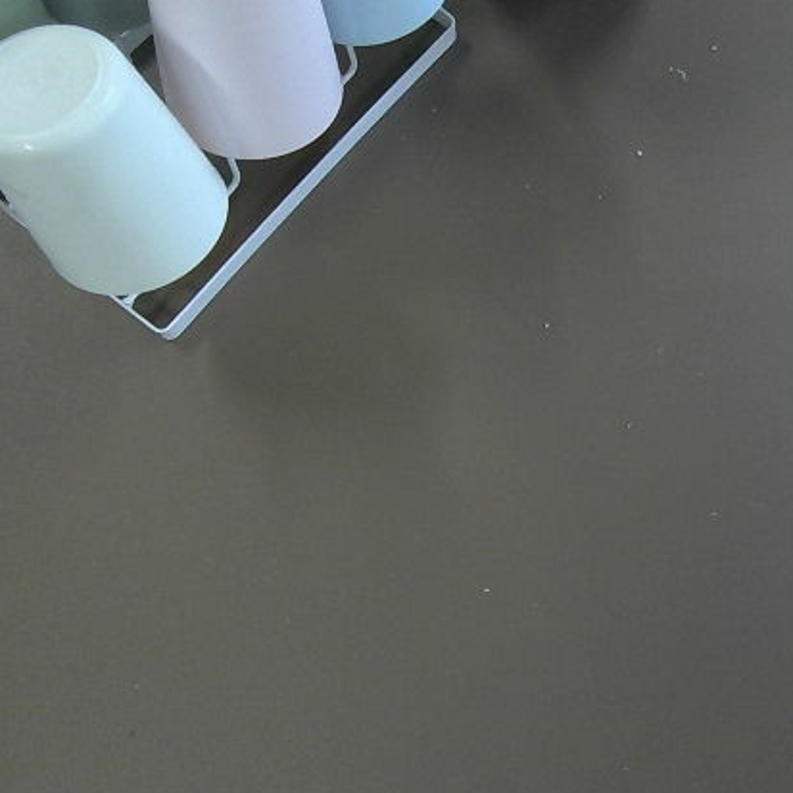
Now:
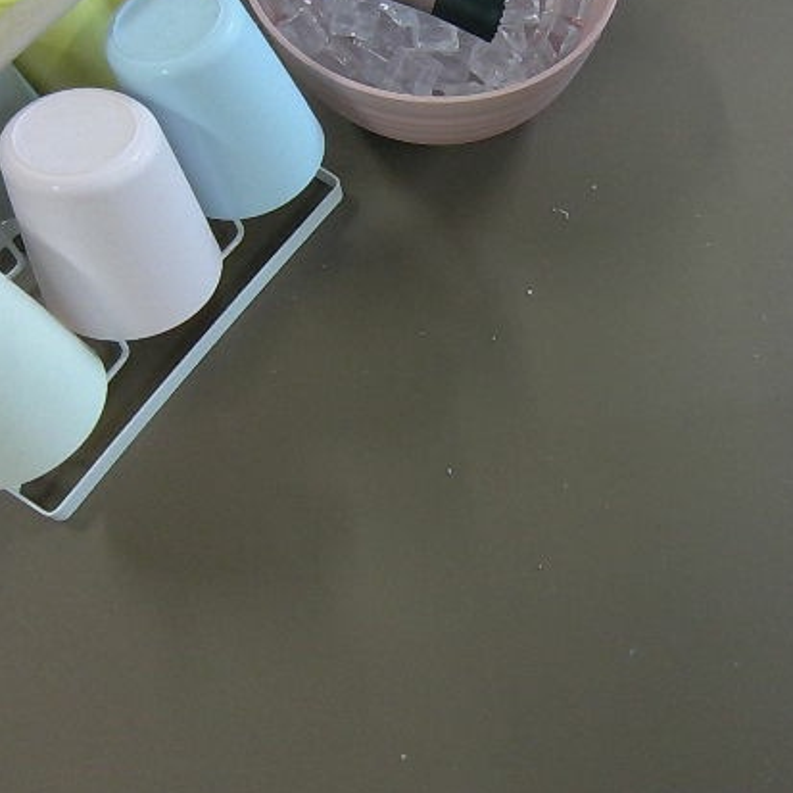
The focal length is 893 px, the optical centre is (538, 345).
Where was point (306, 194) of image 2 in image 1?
[419, 34]
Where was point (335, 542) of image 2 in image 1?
[432, 383]
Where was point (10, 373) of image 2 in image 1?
[145, 176]
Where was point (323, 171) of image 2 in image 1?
[440, 9]
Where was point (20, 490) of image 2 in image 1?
[132, 304]
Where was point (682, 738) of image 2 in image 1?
[757, 599]
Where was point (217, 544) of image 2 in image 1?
[319, 374]
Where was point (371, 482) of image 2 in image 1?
[470, 329]
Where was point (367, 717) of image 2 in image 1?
[455, 549]
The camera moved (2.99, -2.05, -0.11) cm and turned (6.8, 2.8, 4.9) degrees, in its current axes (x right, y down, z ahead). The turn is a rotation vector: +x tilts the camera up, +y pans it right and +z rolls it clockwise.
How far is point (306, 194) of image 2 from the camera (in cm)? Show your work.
Same point in image 1: (419, 34)
Lens distortion: small
Without the rotation = (419, 34) rotated by (-6.8, -2.8, -4.9) degrees = (358, 159)
Shift in x = 358 − 306 = 52 px
Pixels from centre = 358 − 538 = -180 px
Depth = (focal length × move right − pixels from centre × move ahead) / shift = (893 × 2.99 − (-180) × (-0.11)) / 52 = (2670.07 − 19.8) / 52 = 2650.27 / 52 = 51.0 cm
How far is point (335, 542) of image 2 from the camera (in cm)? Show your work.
Same point in image 1: (432, 383)
Lens distortion: small
Without the rotation = (432, 383) rotated by (-6.8, -2.8, -4.9) degrees = (394, 502)
Shift in x = 394 − 335 = 59 px
Pixels from centre = 394 − 538 = -144 px
Depth = (focal length × move right − pixels from centre × move ahead) / shift = (893 × 2.99 − (-144) × (-0.11)) / 59 = (2670.07 − 15.84) / 59 = 2654.23 / 59 = 45.0 cm
